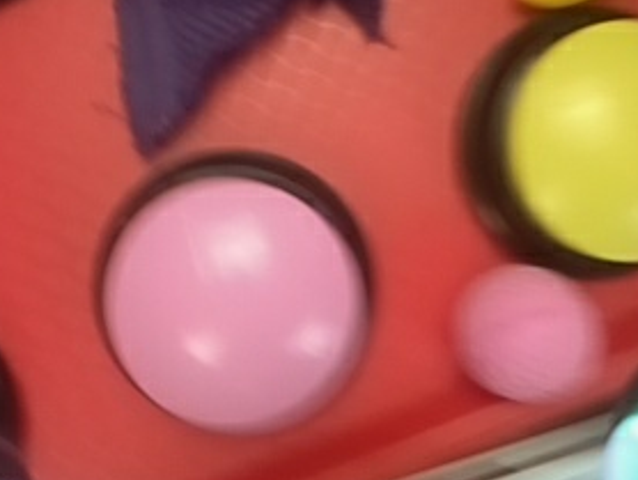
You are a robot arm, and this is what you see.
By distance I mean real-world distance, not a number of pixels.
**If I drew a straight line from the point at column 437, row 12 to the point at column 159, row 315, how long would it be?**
~5.1 inches.

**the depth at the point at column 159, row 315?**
~8.5 inches.

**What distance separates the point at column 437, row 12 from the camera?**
~9.6 inches.

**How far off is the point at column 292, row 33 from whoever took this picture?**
~9.5 inches.

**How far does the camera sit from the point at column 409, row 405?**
~9.9 inches.

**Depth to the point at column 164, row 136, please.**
~9.3 inches.

